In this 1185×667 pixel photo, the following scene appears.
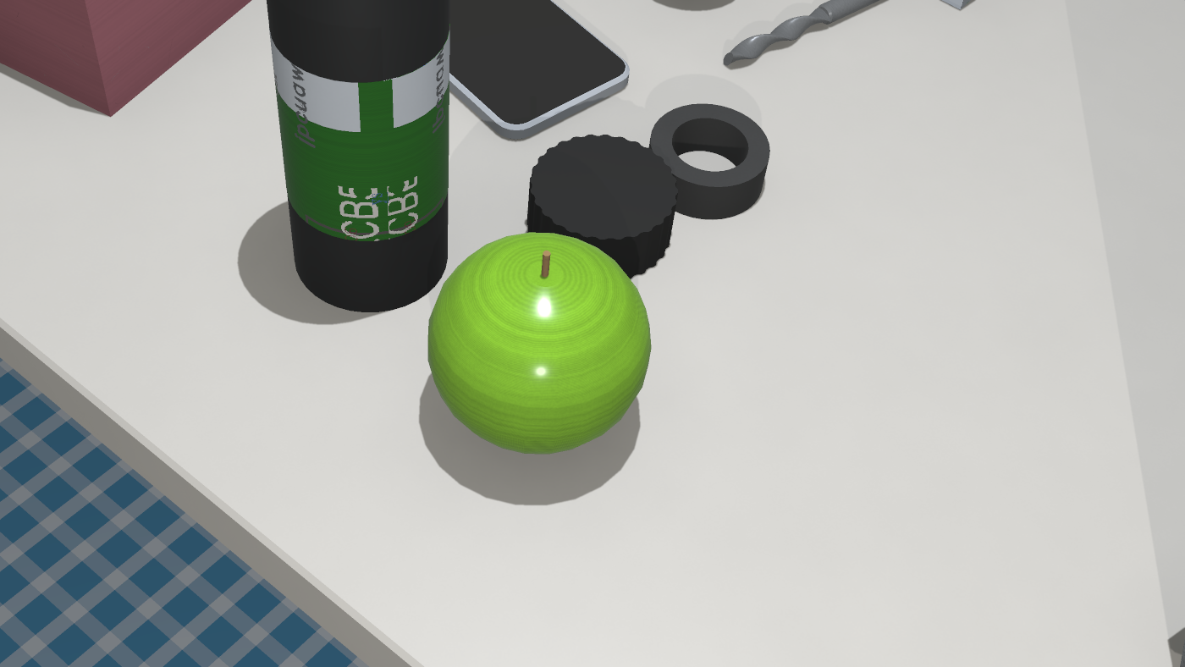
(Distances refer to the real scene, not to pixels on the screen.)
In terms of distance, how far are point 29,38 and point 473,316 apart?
0.260 meters

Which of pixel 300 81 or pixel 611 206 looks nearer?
pixel 300 81

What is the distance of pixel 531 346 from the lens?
489 millimetres

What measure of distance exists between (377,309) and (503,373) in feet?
0.335

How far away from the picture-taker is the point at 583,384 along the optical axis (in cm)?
49.4

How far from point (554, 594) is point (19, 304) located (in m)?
0.233

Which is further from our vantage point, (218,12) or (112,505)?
(112,505)

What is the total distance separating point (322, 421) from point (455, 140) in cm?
15.5

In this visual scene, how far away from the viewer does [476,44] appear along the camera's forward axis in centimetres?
66.9

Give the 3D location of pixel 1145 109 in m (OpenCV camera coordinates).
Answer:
(0.253, -0.102, 0.690)

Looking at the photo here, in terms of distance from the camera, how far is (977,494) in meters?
0.545

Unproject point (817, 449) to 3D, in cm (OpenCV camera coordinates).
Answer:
(8.2, 4.2, 55.2)

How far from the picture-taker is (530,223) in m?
0.602

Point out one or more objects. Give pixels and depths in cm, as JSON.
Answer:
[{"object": "cap", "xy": [605, 198], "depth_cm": 59.1}]

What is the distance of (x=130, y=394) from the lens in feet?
1.782

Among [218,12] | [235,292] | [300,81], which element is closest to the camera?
[300,81]

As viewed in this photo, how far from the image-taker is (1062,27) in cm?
72.4

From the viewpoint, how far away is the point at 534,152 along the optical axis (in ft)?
2.099
